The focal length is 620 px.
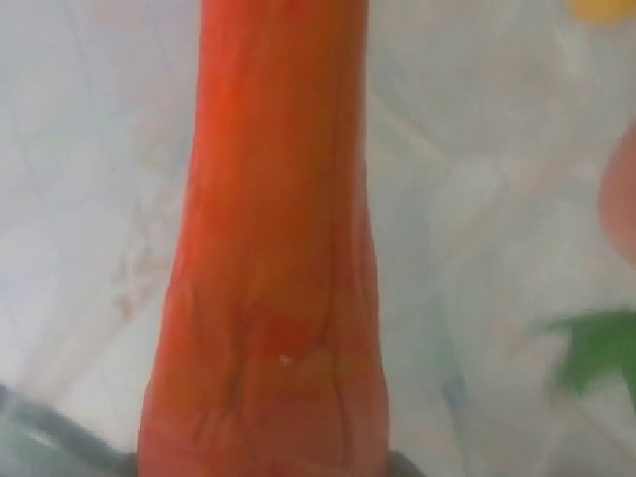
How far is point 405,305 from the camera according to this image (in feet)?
1.892

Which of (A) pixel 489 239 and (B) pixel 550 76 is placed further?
(A) pixel 489 239

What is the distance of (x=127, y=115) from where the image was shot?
65.1cm

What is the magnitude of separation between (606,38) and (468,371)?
0.303 m

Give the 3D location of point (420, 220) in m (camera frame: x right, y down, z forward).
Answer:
(0.094, -0.016, 0.590)

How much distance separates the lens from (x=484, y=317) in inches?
20.97

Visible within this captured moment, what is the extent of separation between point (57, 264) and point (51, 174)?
9.7 cm

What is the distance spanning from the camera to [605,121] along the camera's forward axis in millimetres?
344

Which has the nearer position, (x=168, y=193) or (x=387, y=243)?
(x=387, y=243)

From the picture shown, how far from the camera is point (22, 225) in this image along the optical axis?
0.633m

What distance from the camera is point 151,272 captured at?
661 mm

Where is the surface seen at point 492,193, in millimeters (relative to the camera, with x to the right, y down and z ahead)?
(131, -34, 486)

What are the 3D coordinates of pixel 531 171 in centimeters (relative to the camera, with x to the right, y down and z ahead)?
(14.0, -4.4, 42.5)

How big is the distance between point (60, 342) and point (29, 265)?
9.1cm

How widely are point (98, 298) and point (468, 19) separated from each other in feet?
1.498

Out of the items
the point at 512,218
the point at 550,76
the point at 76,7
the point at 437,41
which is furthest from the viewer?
the point at 76,7

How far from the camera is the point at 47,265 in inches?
25.18

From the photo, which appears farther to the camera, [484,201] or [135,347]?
[135,347]

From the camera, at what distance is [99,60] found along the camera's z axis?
644 mm

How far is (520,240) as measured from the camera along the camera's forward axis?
1.527ft

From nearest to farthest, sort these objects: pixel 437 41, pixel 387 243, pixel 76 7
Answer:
pixel 437 41
pixel 387 243
pixel 76 7

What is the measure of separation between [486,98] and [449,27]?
62 millimetres

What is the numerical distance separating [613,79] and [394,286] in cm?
29.3
